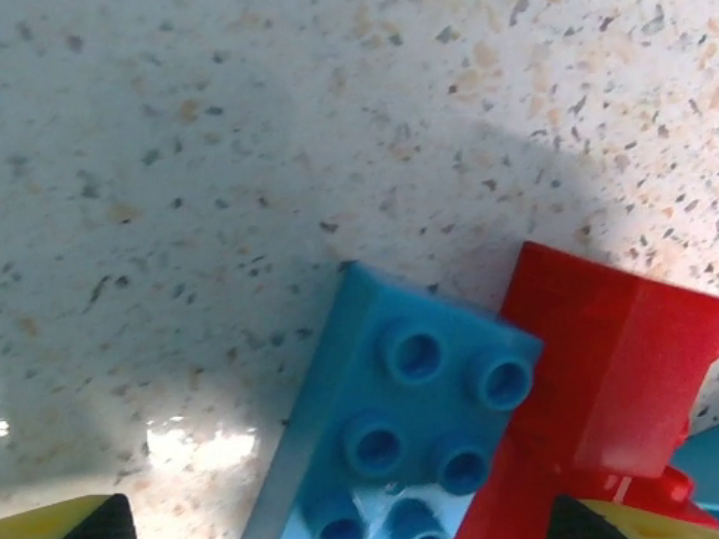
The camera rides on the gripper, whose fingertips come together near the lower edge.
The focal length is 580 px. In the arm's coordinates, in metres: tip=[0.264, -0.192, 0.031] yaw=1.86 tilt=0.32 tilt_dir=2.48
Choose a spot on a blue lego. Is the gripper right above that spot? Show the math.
Blue lego: at (414, 383)
Where the gripper would land: (342, 526)
Error right in the image: about 0.012 m
Error up in the image: about 0.025 m
Image right, in the arm's axes = (cos(yaw), sin(yaw)) = (cos(1.86), sin(1.86)) = (-0.285, 0.958)
Image up, in the arm's axes = (-sin(yaw), cos(yaw)) = (-0.958, -0.285)
Move = error right * image right + error up * image up = 0.012 * (-0.285, 0.958) + 0.025 * (-0.958, -0.285) = (-0.027, 0.004) m
Goal = tip + move = (0.264, -0.192) + (-0.027, 0.004) = (0.237, -0.188) m
Distance to move = sqrt((-0.027)^2 + 0.004^2) = 0.027 m
Lined up (within 0.02 m)? 0.027 >= 0.02, so no
